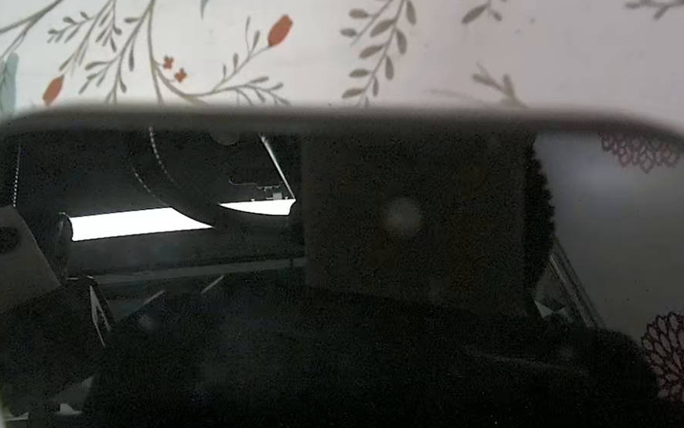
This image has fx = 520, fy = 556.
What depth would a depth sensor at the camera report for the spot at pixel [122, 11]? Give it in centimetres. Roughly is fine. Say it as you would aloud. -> Seventeen centimetres
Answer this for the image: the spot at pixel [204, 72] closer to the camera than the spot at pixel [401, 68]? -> No
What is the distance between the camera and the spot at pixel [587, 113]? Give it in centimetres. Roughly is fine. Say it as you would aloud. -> Eleven centimetres
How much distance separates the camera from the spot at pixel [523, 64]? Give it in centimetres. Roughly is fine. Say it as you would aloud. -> Twelve centimetres
